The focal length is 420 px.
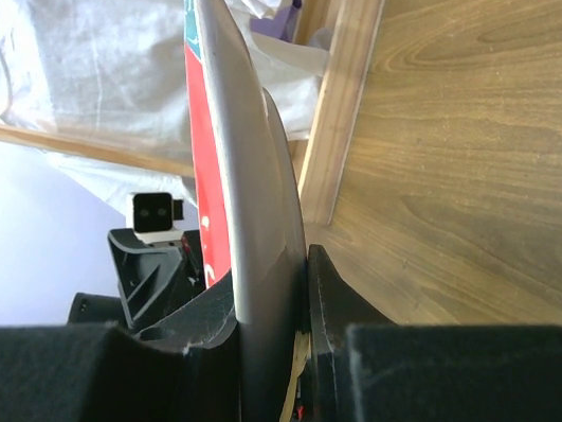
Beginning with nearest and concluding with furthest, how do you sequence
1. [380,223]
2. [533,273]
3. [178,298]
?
[533,273] → [178,298] → [380,223]

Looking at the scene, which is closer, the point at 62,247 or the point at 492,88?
the point at 492,88

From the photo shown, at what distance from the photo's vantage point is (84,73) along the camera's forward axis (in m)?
0.47

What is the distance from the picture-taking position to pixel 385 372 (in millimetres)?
32

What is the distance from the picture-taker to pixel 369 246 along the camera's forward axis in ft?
1.49

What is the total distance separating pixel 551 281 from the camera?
237 millimetres

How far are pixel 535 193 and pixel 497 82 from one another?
98mm

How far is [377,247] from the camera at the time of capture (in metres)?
0.44

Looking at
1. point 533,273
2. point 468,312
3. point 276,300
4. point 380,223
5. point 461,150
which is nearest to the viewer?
point 276,300

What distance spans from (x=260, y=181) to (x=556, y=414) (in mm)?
82

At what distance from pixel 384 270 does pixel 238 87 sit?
34.6 centimetres

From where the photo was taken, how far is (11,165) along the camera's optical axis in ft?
2.50

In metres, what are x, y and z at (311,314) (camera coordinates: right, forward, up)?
(0.006, 0.087, -0.021)

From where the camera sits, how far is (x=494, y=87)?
30.5cm

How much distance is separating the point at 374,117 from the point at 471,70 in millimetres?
164

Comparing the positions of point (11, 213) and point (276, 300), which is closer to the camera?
point (276, 300)

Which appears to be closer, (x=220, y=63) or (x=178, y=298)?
(x=220, y=63)

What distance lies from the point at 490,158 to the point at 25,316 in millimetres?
871

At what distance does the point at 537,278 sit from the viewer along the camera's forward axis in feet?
0.81

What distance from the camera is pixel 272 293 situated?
0.310 ft

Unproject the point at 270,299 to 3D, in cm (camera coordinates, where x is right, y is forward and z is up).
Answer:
(-0.2, 9.2, -1.9)

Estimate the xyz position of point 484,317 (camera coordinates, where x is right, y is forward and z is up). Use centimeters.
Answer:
(14.2, 28.3, -7.4)

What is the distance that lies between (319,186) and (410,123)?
16.9 centimetres
